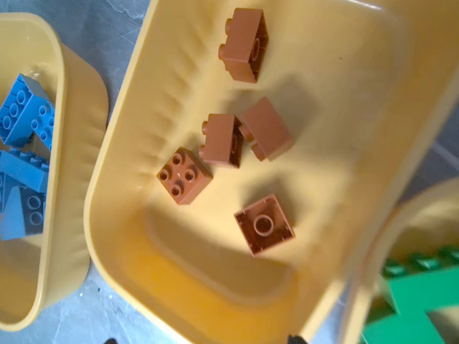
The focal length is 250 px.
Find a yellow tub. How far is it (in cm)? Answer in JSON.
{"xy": [370, 62], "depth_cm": 16.3}
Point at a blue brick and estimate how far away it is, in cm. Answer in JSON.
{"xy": [23, 166], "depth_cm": 23.9}
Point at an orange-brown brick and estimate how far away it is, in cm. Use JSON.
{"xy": [183, 176], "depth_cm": 19.0}
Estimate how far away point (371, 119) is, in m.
0.164
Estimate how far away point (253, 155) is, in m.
0.195
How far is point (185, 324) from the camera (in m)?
0.161
